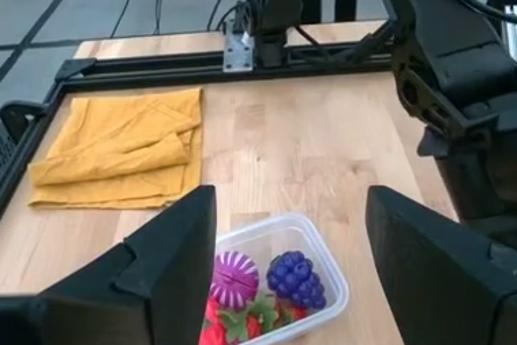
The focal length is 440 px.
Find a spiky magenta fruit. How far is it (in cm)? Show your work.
Location: (231, 291)
Endpoints: (230, 309), (240, 252)
Span in pixels = √((240 − 230)² + (309 − 252)²) = 58 px
True span ≈ 5.4 cm
Distance from the camera = focal length × true span / span in pixels = 440 × 5.4 / 58 = 41.0 cm
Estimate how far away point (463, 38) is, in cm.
32.1
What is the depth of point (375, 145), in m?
0.623
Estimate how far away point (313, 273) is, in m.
0.441
